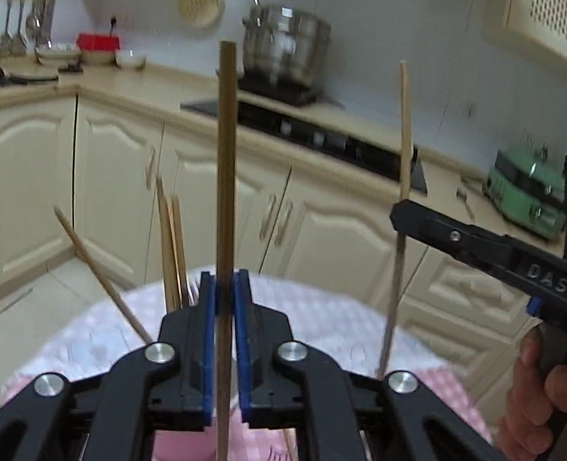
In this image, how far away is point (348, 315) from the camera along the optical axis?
0.529 metres

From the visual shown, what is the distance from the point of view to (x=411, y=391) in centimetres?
7.1

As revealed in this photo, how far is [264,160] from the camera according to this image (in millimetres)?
920

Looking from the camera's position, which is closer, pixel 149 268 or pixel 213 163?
pixel 213 163

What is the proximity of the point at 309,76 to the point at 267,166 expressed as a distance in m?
0.382

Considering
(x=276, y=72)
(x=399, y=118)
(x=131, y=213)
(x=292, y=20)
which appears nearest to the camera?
(x=292, y=20)

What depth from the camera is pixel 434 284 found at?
895mm

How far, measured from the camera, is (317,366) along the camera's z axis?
80mm

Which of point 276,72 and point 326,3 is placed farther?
point 326,3

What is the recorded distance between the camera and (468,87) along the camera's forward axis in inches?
45.18

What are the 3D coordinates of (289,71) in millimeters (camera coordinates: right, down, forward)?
(31, -488, 1032)

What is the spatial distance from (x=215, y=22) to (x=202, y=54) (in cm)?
15.9

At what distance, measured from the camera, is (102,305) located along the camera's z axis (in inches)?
15.76

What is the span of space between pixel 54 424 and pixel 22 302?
4.612 ft

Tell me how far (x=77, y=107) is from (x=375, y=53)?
1.136 m

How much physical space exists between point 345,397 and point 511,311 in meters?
1.028

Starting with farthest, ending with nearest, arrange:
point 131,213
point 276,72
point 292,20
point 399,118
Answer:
point 399,118
point 131,213
point 276,72
point 292,20

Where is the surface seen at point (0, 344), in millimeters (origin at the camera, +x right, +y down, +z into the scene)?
(-930, 426, 888)

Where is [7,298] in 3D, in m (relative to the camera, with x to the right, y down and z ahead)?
(-1.035, 0.297, 1.056)

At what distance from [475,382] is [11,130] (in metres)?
1.677

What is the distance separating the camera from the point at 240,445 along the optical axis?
309 mm

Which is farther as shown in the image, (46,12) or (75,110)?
(46,12)

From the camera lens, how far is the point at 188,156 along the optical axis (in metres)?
0.989
